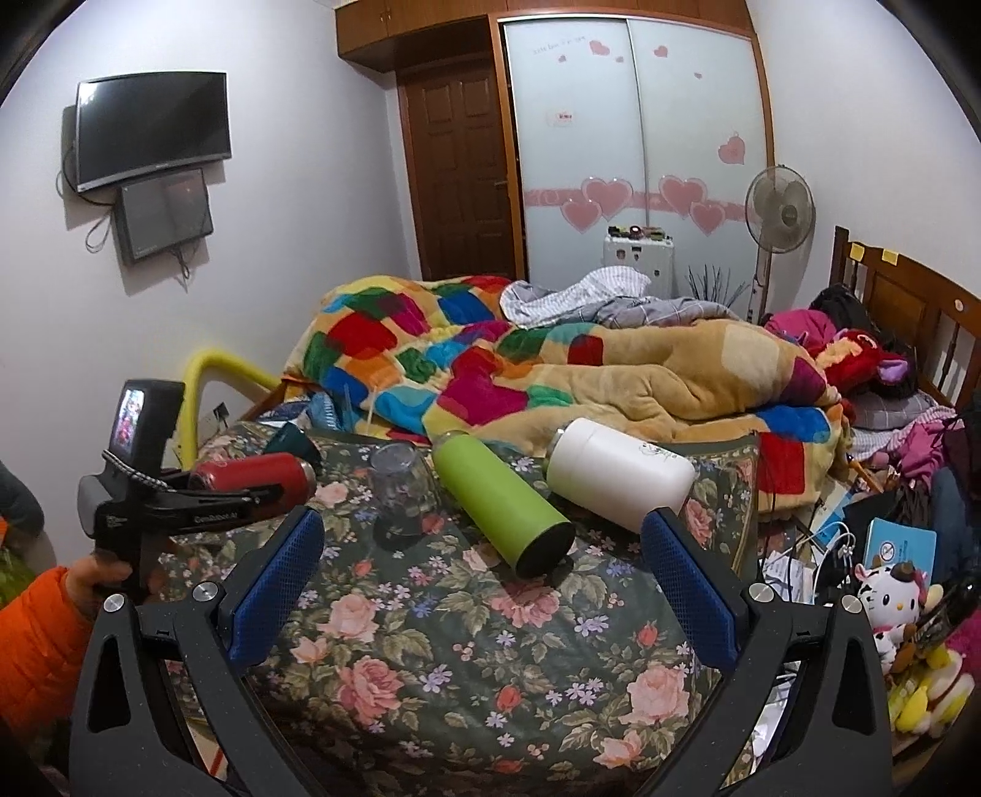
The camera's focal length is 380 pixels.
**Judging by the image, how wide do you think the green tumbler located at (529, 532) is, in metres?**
0.060 m

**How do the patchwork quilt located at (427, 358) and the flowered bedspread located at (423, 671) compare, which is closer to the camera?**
the flowered bedspread

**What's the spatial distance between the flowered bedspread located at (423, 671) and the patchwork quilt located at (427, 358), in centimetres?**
76.0 cm

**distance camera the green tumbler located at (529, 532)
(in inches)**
11.6 in

